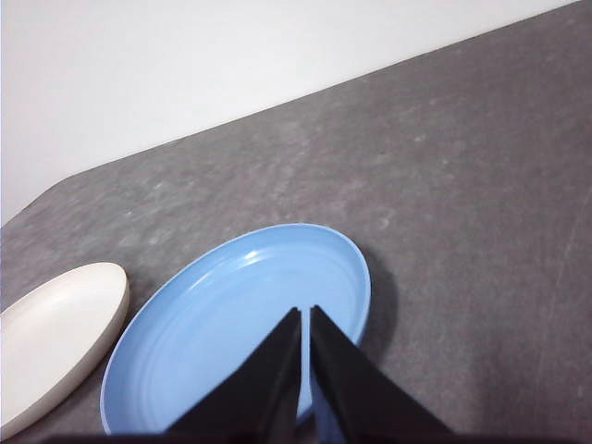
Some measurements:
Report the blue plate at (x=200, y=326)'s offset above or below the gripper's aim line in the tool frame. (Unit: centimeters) Down 12.4 centimeters.
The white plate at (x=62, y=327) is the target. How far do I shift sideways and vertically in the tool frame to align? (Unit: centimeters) Left 23.9 centimeters, down 17.7 centimeters.
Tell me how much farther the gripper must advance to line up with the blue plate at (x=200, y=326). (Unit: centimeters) 17.2 centimeters.
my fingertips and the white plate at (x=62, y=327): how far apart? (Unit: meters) 0.385 meters.
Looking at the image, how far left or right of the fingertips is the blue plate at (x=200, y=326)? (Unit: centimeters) Left 8.2 centimeters.
